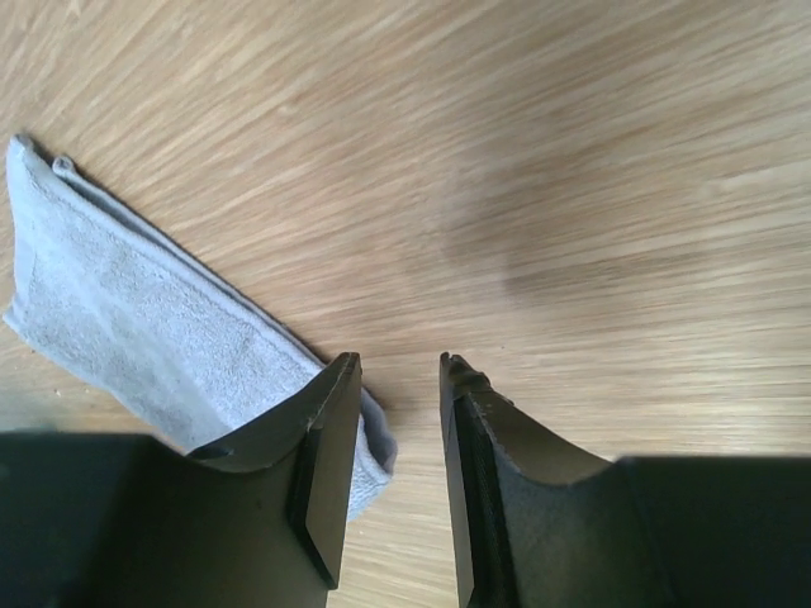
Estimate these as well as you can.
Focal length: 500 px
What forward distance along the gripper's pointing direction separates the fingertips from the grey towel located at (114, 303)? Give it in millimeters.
92 millimeters.
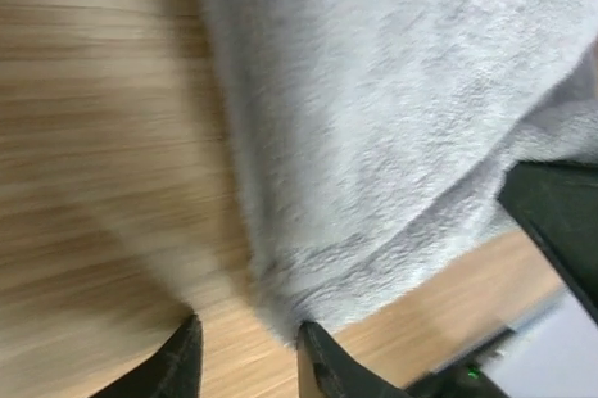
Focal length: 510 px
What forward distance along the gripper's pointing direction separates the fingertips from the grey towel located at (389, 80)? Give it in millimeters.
19 millimeters.
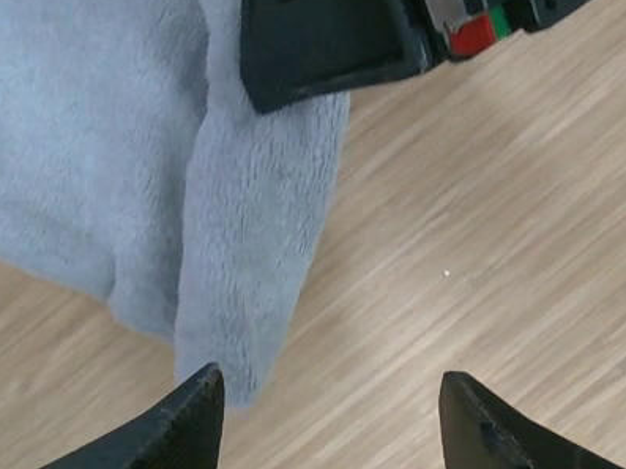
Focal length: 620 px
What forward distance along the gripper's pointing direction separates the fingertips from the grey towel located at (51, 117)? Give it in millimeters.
103 millimeters.
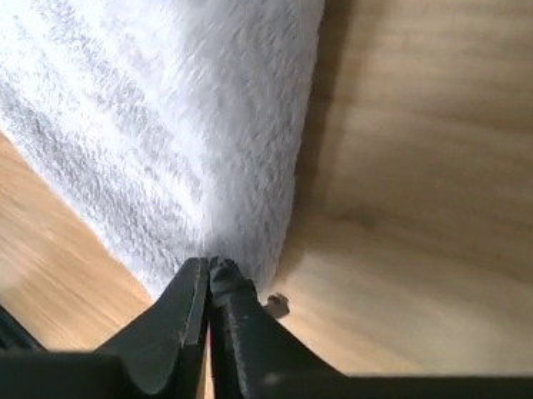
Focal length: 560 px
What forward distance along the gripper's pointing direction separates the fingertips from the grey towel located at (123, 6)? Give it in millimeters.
31 millimeters.
